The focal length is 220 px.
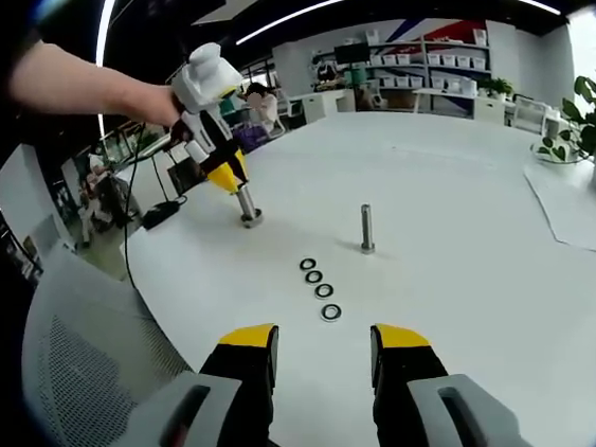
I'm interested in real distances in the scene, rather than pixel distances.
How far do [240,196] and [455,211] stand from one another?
0.322 metres

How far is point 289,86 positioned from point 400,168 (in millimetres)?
5948

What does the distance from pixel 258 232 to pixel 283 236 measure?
47mm

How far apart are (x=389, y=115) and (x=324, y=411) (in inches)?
40.98

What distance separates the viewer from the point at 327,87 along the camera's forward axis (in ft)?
13.194

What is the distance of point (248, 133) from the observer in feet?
7.305

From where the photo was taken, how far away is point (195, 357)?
7.21 inches

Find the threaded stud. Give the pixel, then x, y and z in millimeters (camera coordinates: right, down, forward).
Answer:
[245, 203], at (-82, -30, 340)

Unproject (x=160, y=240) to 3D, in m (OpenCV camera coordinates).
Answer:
(-0.292, 0.035, 0.408)

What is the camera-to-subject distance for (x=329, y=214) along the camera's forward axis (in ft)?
1.094

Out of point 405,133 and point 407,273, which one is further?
point 405,133

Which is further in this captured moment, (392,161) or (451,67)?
(451,67)

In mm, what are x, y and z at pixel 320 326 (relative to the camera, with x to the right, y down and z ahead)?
(19, 95, 190)

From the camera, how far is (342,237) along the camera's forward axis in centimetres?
28.3

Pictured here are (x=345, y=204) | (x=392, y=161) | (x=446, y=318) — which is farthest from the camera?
(x=392, y=161)

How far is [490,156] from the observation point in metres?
0.385

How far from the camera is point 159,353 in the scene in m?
0.195

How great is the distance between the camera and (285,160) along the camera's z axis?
59.4 centimetres
